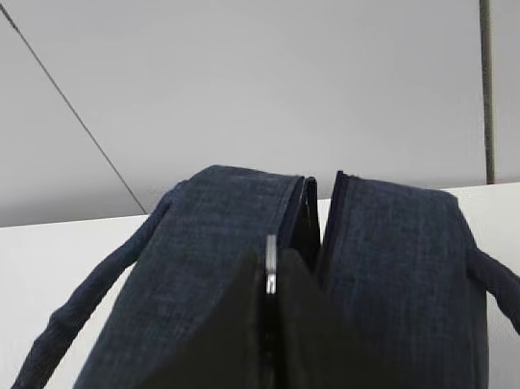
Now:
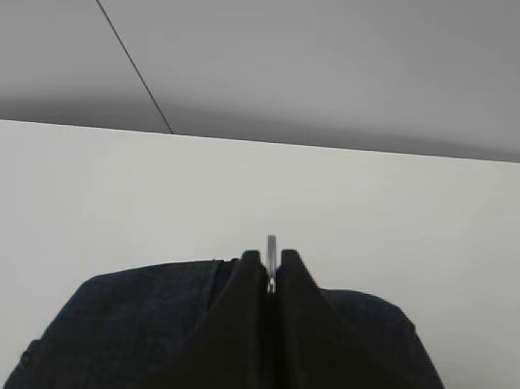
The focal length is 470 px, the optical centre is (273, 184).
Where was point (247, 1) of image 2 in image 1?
[199, 85]
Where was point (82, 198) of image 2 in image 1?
[65, 283]
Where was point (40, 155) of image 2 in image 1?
[21, 250]
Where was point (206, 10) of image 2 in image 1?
[164, 97]
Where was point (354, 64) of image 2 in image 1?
[298, 126]
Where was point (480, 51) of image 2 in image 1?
[397, 100]
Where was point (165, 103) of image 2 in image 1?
[136, 185]
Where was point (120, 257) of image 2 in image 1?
hidden
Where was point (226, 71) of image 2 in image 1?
[188, 148]
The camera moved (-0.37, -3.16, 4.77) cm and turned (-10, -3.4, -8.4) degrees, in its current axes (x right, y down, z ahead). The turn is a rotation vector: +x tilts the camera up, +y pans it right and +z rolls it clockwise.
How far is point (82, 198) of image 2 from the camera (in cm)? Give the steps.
Same point in image 1: (65, 283)
Lens distortion: small
With the camera's turn undone = (65, 283) rotated by (10, 3.4, 8.4) degrees = (95, 170)
Parallax in y = 170 - 198 = -28 px
Pixels from centre = 170 - 184 = -14 px
Depth = (focal length × move down - pixels from centre × move ahead) / parallax = (470 × (-3.16) - (-14) × 4.77) / (-28) = (-1485.2 - (-66.78)) / (-28) = -1418.42 / (-28) = 50.7 cm
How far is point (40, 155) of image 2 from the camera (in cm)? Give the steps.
Same point in image 1: (21, 250)
Lens distortion: small
With the camera's turn undone = (21, 250) rotated by (10, 3.4, 8.4) degrees = (56, 133)
Parallax in y = 133 - 155 = -22 px
Pixels from centre = 133 - 184 = -51 px
Depth = (focal length × move down - pixels from centre × move ahead) / parallax = (470 × (-3.16) - (-51) × 4.77) / (-22) = (-1485.2 - (-243.27)) / (-22) = -1241.93 / (-22) = 56.5 cm
